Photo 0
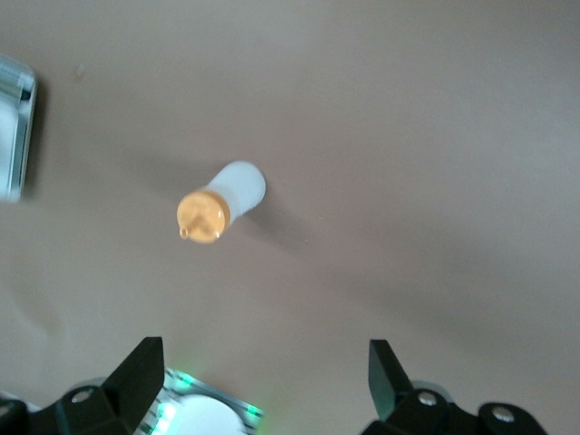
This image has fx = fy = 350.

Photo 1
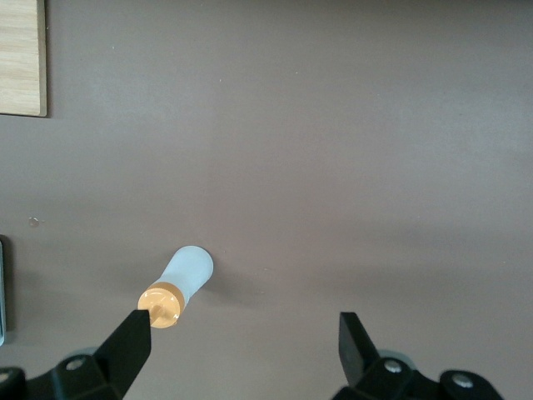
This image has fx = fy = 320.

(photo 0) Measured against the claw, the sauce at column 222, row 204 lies left.
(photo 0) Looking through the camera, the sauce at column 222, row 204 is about 36.0 cm away.
